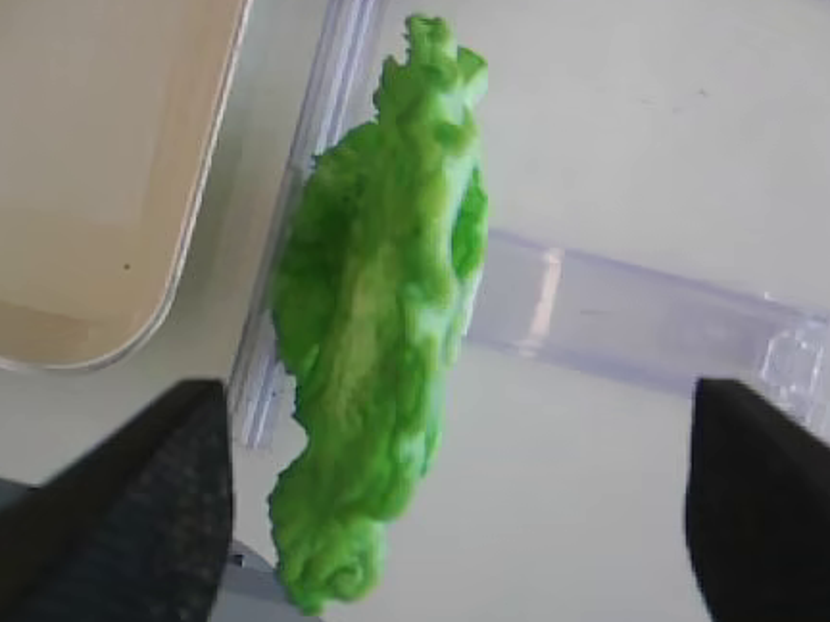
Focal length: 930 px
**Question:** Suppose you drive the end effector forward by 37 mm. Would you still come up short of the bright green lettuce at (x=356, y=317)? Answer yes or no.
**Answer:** Yes.

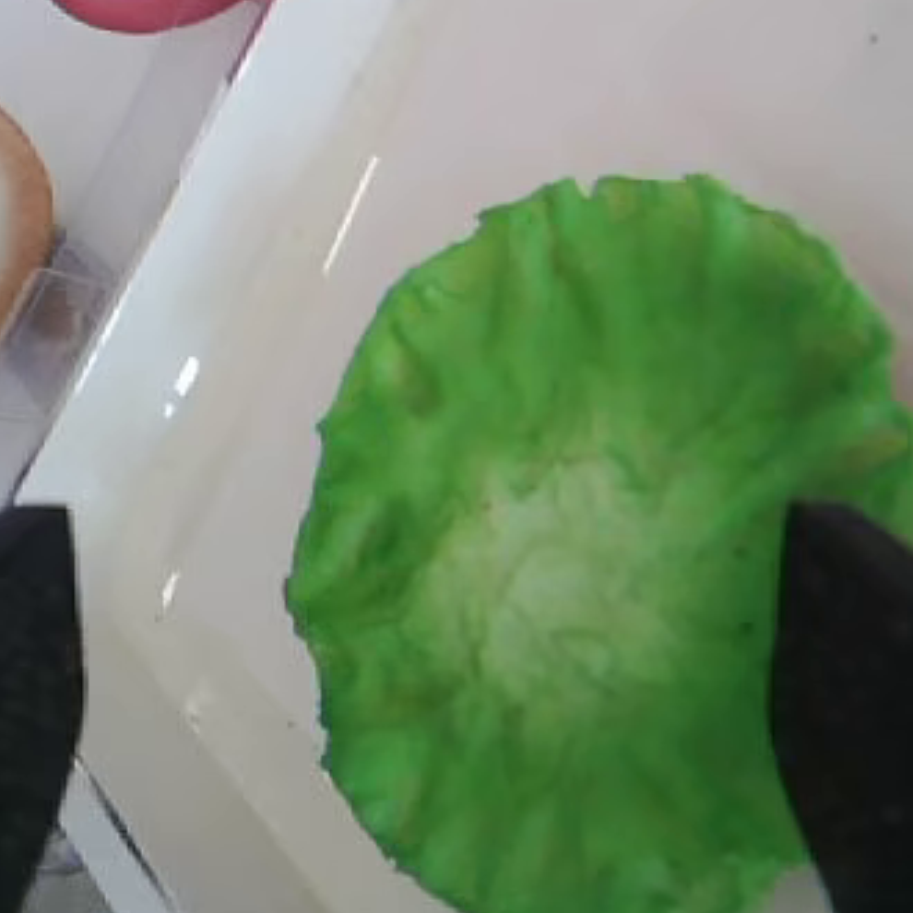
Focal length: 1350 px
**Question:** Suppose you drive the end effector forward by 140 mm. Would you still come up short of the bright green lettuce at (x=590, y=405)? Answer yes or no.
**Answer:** No.

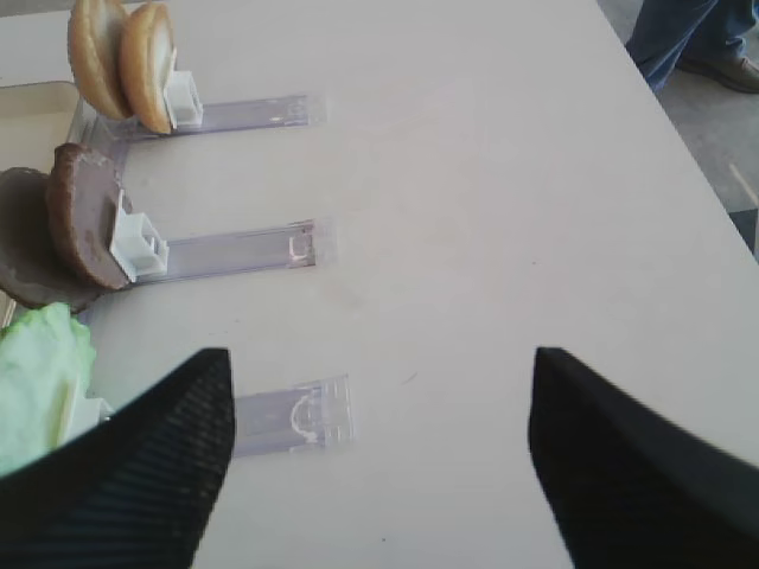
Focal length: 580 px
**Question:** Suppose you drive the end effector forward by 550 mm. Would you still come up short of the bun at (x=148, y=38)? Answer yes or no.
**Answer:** No.

